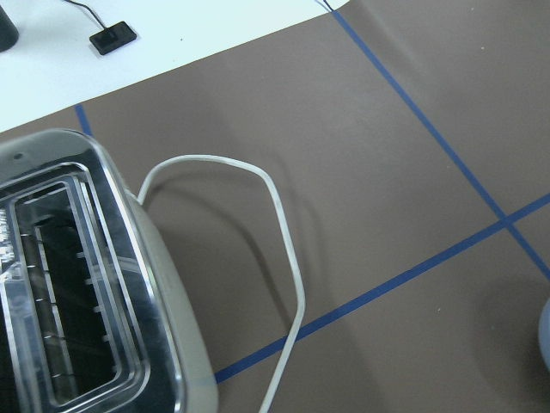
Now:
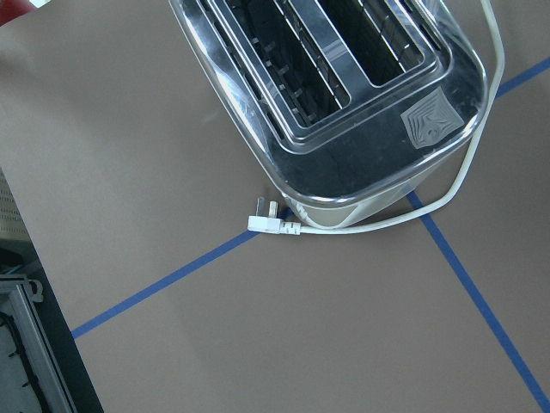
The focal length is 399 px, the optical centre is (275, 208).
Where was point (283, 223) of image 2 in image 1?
out of view
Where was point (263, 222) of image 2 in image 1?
out of view
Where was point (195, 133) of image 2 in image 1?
out of view
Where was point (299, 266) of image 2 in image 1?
out of view
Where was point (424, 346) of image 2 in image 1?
out of view
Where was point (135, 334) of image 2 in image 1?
out of view
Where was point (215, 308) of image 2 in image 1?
out of view
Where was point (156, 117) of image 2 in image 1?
out of view
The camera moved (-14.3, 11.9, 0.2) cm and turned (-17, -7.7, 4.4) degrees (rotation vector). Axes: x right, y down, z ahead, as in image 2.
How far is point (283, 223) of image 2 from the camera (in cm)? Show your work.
Same point in image 1: out of view, so can't triangulate
Estimated depth ≈ 41.3 cm
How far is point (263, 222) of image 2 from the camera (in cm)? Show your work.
Same point in image 1: out of view, so can't triangulate
Estimated depth ≈ 41.1 cm
